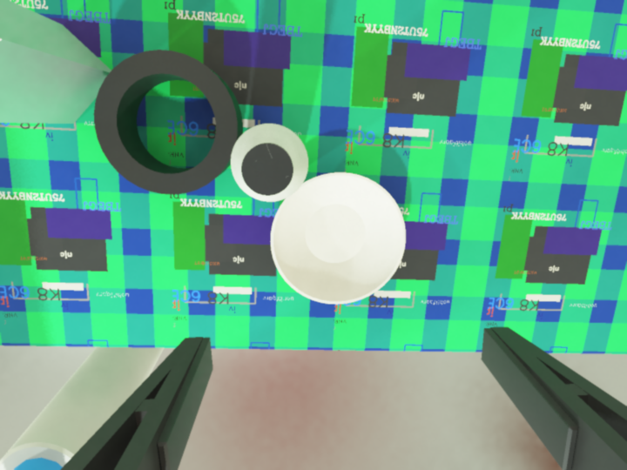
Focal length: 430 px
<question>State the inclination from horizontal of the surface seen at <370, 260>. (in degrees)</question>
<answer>36</answer>
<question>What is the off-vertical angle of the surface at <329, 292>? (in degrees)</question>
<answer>45</answer>
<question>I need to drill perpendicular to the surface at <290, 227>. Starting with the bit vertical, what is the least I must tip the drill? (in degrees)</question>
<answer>37</answer>
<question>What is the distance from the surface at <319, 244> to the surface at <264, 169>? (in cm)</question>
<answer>17.5</answer>
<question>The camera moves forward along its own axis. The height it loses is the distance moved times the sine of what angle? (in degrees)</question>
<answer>75</answer>
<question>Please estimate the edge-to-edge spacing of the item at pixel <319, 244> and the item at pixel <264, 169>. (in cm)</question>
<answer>0.7</answer>
